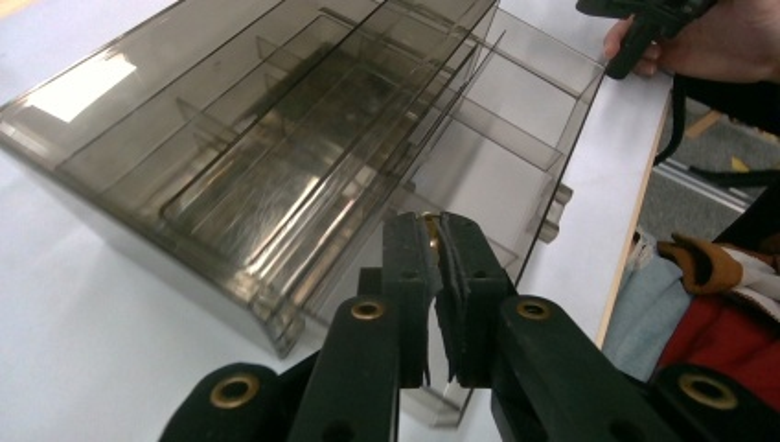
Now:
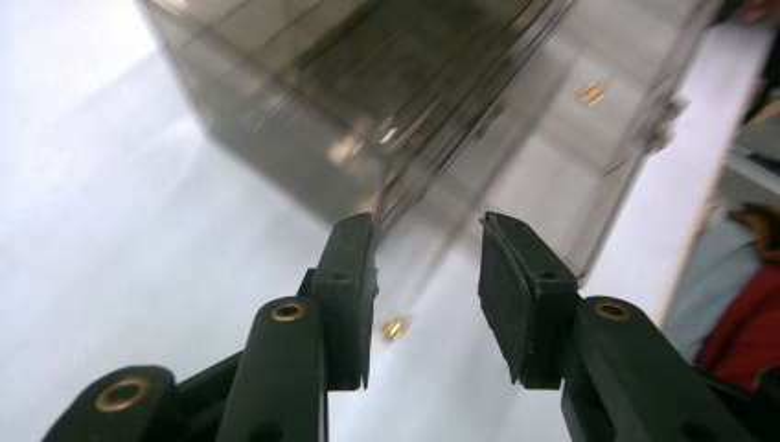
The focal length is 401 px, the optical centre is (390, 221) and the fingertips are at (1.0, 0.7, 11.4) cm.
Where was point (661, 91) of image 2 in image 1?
[552, 176]
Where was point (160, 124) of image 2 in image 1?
[52, 235]
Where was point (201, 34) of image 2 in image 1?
[53, 171]
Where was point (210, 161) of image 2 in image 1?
[109, 270]
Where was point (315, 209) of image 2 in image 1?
[221, 316]
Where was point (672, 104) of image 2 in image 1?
[558, 193]
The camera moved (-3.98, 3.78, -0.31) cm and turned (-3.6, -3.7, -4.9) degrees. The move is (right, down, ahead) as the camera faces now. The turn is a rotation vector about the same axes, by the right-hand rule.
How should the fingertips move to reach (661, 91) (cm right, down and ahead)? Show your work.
Same point in image 1: (552, 176)
Lens distortion: small
With the camera's turn undone = (552, 176) rotated by (3.6, 3.7, 4.9) degrees = (589, 164)
Disparity in y = 164 − 91 = 73 px
Pixels from centre = 164 − 221 = -57 px
Depth = (focal length × move down − pixels from centre × move ahead) ÷ disparity = (401 × 3.78 − (-57) × (-0.31)) ÷ 73 = (1515.78 − 17.67) ÷ 73 = 1498.11 ÷ 73 = 20.5 cm
Right of the camera ≈ 14.0 cm
Down from the camera ≈ -6.7 cm
Offset = (right, down, depth) − fingertips = (14.0, -6.7, 20.5) − (1.0, 0.7, 11.4) = (13.0, -7.4, 9.1) cm
Is that point where the fingertips would close? no
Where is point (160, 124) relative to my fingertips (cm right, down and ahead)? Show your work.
Same point in image 1: (52, 235)
Lens distortion: small
With the camera's turn undone = (52, 235) rotated by (3.6, 3.7, 4.9) degrees = (95, 183)
Disparity in x = 95 − 160 = -65 px
Pixels from centre = 95 − 390 = -295 px
Depth = (focal length × move right − pixels from centre × move ahead) ÷ disparity = (401 × (-3.98) − (-295) × (-0.31)) ÷ (-65) = (-1595.98 − 91.45) ÷ (-65) = -1687.43 ÷ (-65) = 26.0 cm
Right of the camera = (x − centre x) × depth ÷ focal length = (160 − 390) × 26.0 ÷ 401 = -14.9 cm
Down from the camera = (y − centre y) × depth ÷ focal length = (124 − 221) × 26.0 ÷ 401 = -6.3 cm
Offset = (right, down, depth) − fingertips = (-14.9, -6.3, 26.0) − (1.0, 0.7, 11.4) = (-15.9, -7.0, 14.6) cm
Is that point where the fingertips would close? no
